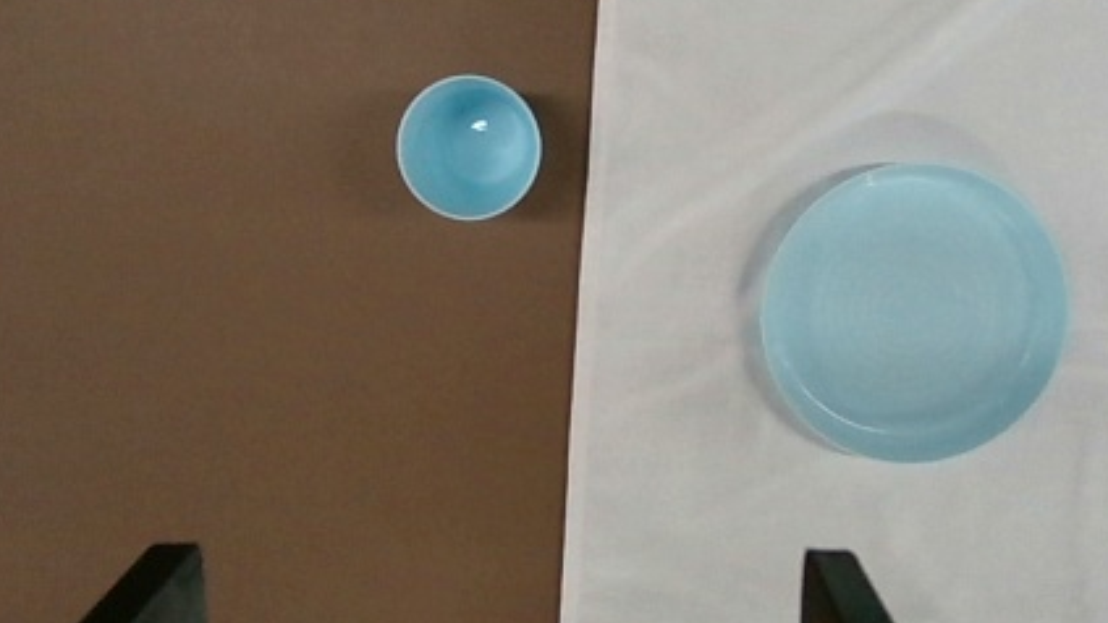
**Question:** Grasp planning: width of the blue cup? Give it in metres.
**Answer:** Approx. 0.083 m.

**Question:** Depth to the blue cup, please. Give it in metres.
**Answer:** Approx. 0.610 m.

